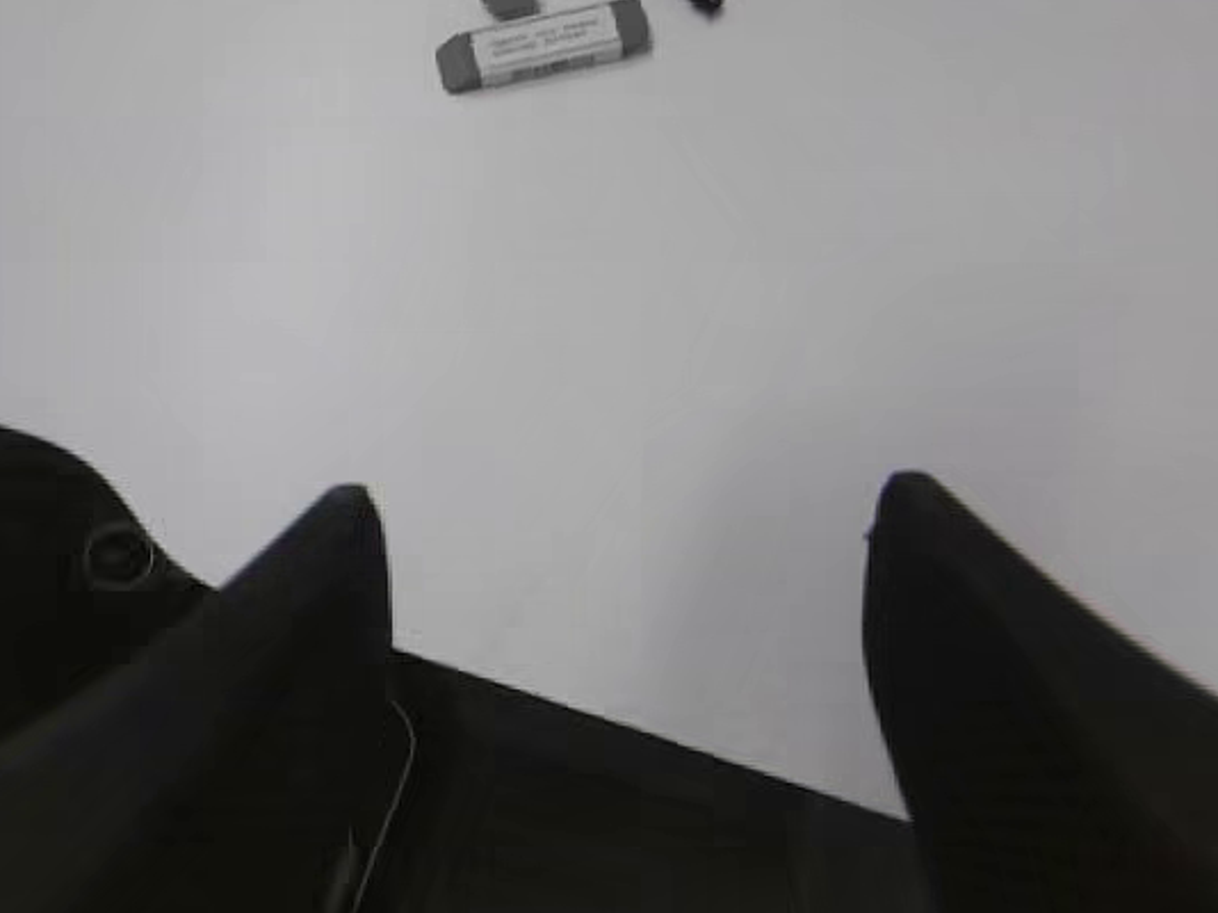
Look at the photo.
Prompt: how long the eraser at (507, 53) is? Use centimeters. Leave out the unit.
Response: 7

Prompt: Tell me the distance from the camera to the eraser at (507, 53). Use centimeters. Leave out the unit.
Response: 34

